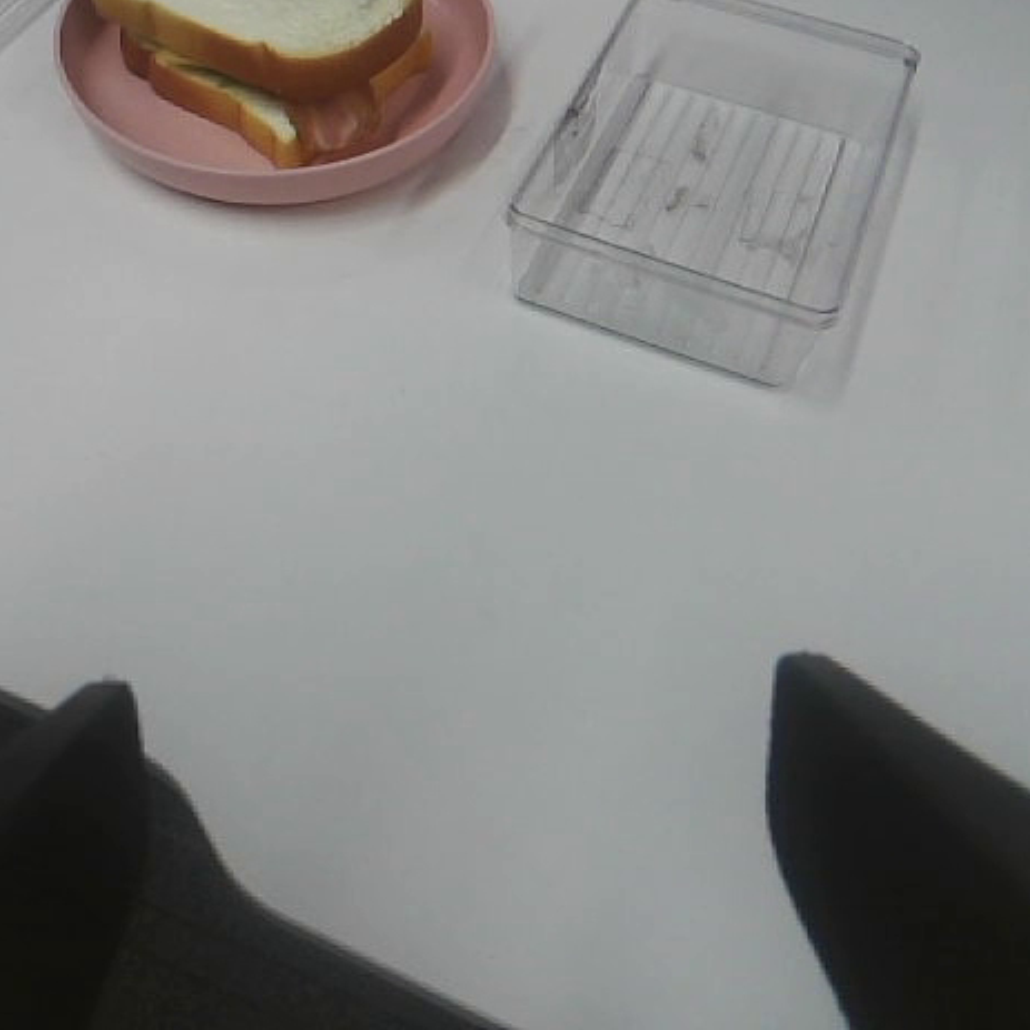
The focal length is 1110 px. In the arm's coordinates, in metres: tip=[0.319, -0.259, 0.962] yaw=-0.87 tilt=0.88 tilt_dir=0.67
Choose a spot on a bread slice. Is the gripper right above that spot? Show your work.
Bread slice: pixel (299, 30)
Spot straight below the gripper: (397, 961)
Offset right in the picture: about -0.046 m
Offset up in the picture: about 0.367 m
Picture right, in the arm's axes = (cos(yaw), sin(yaw)) = (cos(-0.87), sin(-0.87)) = (0.645, -0.764)
Picture up, in the arm's axes = (-sin(yaw), cos(yaw)) = (0.764, 0.645)
Move = offset right * picture right + offset up * picture up = -0.046 * (0.645, -0.764) + 0.367 * (0.764, 0.645) = (0.251, 0.272) m
Goal = tip + move = (0.319, -0.259) + (0.251, 0.272) = (0.570, 0.013) m
Distance to move = sqrt(0.251^2 + 0.272^2) = 0.370 m
Lined up (within 0.02 m)? 0.370 >= 0.02, so no
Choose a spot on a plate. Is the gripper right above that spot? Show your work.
Plate: pixel (196, 156)
Spot straight below the gripper: (397, 961)
Offset right in the picture: about -0.094 m
Offset up in the picture: about 0.338 m
Picture right, in the arm's axes = (cos(yaw), sin(yaw)) = (cos(-0.87), sin(-0.87)) = (0.645, -0.764)
Picture up, in the arm's axes = (-sin(yaw), cos(yaw)) = (0.764, 0.645)
Move = offset right * picture right + offset up * picture up = -0.094 * (0.645, -0.764) + 0.338 * (0.764, 0.645) = (0.198, 0.290) m
Goal = tip + move = (0.319, -0.259) + (0.198, 0.290) = (0.517, 0.031) m
Distance to move = sqrt(0.198^2 + 0.290^2) = 0.351 m
Lined up (within 0.02 m)? 0.351 >= 0.02, so no
